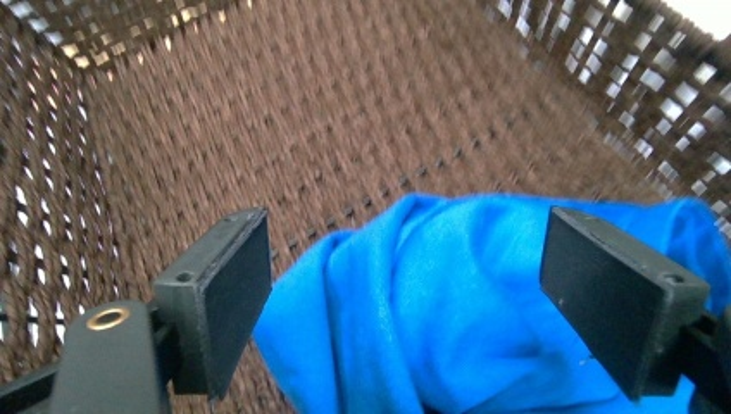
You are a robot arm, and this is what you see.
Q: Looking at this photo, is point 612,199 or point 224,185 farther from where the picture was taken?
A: point 224,185
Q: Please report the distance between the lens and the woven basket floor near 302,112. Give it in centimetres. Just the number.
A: 22
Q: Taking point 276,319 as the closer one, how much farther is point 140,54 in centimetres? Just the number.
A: 14
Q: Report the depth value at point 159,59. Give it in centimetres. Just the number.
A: 25
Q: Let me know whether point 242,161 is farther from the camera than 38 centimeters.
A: No.
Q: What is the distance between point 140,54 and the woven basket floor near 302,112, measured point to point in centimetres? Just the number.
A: 14
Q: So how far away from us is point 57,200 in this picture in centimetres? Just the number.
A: 18
